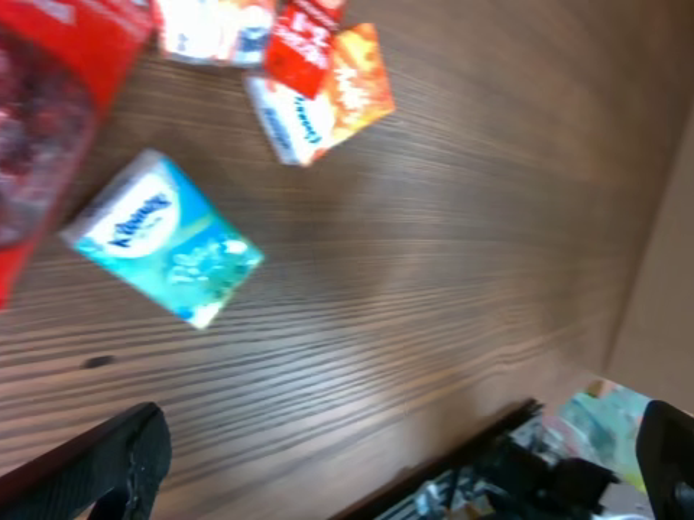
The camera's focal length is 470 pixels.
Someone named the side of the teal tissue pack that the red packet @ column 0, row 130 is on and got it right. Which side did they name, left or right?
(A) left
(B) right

A

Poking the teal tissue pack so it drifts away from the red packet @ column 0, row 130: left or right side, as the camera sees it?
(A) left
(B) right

A

